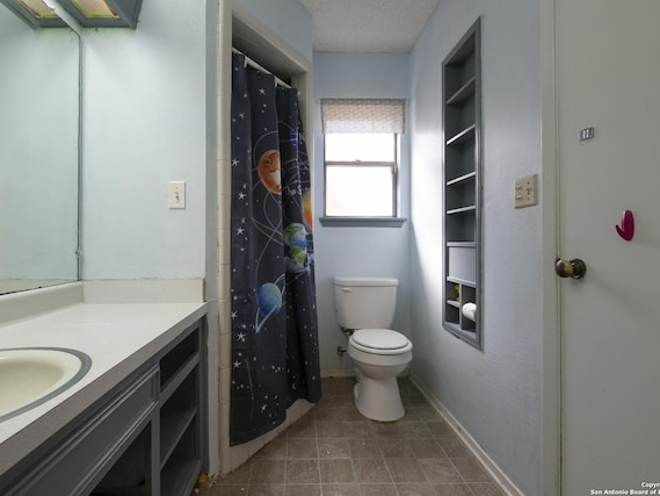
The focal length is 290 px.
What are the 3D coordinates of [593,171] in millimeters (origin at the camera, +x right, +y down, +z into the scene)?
(728, -212, 843)

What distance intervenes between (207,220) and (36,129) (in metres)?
0.67

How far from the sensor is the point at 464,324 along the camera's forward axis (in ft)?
5.32

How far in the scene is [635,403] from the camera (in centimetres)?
75

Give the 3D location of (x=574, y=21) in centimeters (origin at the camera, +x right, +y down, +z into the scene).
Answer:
(72, -67, 89)

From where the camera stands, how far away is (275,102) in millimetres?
1615

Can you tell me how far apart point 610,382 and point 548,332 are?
0.63 feet

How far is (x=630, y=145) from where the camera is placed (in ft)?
2.46

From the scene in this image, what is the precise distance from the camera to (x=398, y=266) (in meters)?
2.34

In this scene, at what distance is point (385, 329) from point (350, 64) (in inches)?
80.5

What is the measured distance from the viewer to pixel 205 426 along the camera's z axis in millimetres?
1219

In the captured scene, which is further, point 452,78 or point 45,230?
point 452,78

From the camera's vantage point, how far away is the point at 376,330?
1.96 metres

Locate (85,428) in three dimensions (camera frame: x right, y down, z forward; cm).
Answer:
(-46, 33, 53)

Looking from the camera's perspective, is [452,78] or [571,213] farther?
[452,78]

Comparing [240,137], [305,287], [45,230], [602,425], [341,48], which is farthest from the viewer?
[341,48]

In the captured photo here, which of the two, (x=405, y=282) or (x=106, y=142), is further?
(x=405, y=282)

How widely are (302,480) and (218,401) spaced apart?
0.50 m

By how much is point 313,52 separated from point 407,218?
150cm

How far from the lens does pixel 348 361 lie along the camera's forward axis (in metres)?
2.30

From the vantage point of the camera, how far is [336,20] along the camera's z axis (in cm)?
199

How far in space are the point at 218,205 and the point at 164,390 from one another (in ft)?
2.50

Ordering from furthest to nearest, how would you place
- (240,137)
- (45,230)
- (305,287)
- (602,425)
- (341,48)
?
1. (341,48)
2. (305,287)
3. (240,137)
4. (45,230)
5. (602,425)
